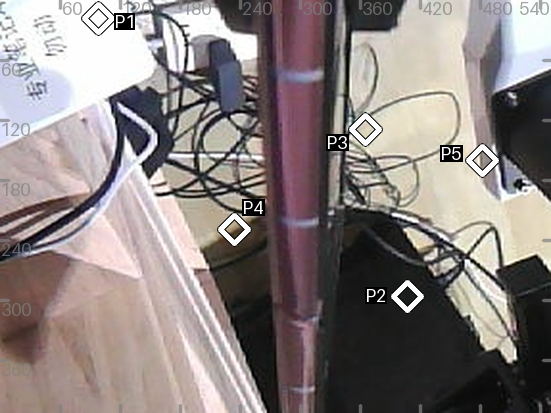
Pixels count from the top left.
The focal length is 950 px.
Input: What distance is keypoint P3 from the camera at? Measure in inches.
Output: It's 57.2 inches away.
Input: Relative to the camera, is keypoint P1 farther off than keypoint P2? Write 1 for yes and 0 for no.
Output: 0
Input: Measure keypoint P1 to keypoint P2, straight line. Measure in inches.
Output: It's about 42.4 inches.
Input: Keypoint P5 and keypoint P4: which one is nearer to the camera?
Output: Keypoint P5 is closer.
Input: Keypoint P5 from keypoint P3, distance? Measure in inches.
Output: Just about 34.1 inches.
